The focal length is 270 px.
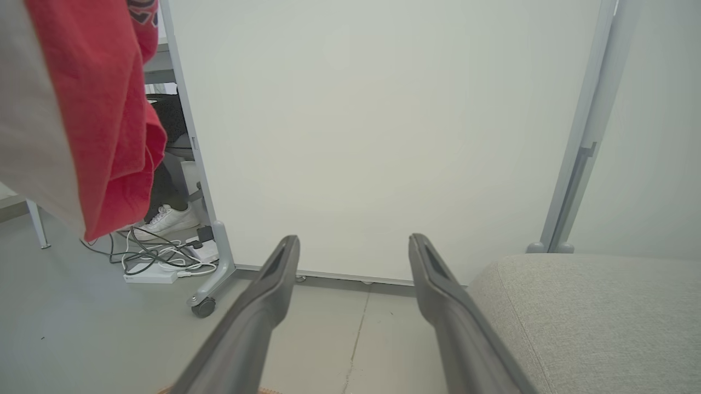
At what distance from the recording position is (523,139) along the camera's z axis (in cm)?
61.7

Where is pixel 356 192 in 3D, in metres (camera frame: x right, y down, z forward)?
(0.024, -0.008, 0.736)

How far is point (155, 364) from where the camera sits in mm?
636

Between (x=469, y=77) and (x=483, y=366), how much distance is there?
65.6 centimetres

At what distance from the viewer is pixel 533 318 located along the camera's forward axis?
0.322 m

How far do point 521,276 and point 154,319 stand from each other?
0.942 meters

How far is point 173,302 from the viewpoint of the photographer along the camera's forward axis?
0.848 meters

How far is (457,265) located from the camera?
0.764 metres

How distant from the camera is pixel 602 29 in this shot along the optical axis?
52.1 cm

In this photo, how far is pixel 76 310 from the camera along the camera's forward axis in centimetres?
81.3

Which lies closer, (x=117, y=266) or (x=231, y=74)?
(x=231, y=74)

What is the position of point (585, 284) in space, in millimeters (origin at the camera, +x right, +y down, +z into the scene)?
(317, 119, 347)

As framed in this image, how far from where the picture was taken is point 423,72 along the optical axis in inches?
23.68

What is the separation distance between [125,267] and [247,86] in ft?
2.824

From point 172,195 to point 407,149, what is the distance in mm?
1207

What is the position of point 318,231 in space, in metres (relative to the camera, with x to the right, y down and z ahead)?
(-0.087, 0.107, 0.803)

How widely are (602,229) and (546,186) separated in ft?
0.623

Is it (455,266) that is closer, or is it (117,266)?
(455,266)

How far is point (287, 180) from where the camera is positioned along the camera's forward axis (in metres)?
0.758

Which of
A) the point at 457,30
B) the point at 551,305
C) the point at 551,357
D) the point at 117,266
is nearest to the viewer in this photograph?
the point at 551,357

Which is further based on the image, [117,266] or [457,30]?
[117,266]

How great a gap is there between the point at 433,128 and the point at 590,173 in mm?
382

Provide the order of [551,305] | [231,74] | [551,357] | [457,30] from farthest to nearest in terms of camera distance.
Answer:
[231,74]
[457,30]
[551,305]
[551,357]
